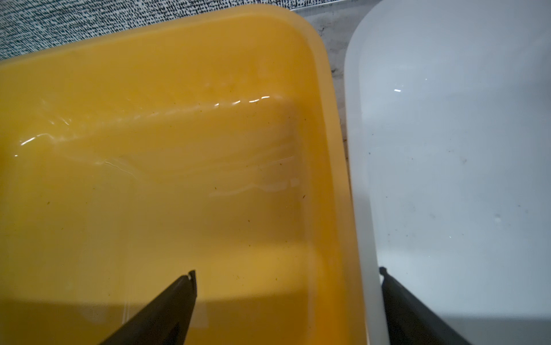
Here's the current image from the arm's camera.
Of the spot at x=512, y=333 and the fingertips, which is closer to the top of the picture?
The fingertips
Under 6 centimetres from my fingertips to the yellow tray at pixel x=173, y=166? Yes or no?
No
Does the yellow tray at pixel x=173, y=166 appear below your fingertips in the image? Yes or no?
No
